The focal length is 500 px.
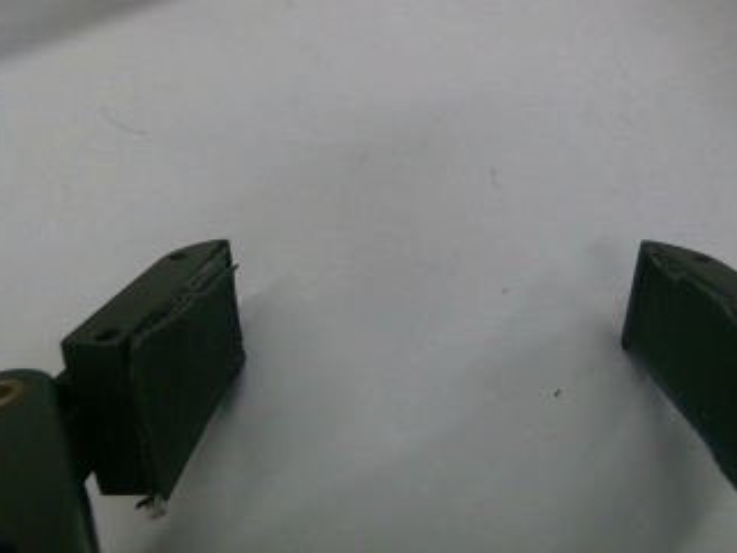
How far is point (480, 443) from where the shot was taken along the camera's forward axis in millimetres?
95

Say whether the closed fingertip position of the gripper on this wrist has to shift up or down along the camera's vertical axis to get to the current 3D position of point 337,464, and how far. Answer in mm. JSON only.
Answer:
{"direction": "down", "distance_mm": 33}

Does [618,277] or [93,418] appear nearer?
[93,418]

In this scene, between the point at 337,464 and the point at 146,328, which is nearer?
the point at 146,328

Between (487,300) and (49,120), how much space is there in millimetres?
121

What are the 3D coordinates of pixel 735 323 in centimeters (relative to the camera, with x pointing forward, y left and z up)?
(6.7, -5.2, -0.7)

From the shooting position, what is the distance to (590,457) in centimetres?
9.3

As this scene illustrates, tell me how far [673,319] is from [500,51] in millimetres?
95

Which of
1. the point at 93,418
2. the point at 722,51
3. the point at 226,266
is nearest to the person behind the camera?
the point at 93,418

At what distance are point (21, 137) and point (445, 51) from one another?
0.114m

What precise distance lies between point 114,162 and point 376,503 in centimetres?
10.2

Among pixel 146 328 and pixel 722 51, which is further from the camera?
pixel 722 51

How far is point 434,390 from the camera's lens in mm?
100

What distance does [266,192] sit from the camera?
12.2 cm

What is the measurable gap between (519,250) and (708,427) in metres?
0.052

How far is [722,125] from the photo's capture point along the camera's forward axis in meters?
0.127

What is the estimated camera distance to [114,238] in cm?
11.8

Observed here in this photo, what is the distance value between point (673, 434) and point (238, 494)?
0.084m

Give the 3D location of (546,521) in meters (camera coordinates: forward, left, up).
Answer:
(0.088, -0.032, -0.045)

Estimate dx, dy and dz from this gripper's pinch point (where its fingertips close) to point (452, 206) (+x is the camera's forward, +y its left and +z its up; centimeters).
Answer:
(0.8, -0.3, 1.9)

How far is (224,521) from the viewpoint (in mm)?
91

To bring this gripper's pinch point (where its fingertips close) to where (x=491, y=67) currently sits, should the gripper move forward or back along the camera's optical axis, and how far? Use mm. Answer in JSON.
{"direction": "forward", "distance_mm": 27}

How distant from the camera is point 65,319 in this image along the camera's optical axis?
0.110 metres

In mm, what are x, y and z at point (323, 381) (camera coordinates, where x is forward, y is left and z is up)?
(102, 9, -21)

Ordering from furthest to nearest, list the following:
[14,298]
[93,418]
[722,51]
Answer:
[722,51], [14,298], [93,418]

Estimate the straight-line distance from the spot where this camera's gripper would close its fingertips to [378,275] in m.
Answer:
0.015

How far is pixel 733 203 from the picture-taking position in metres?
0.116
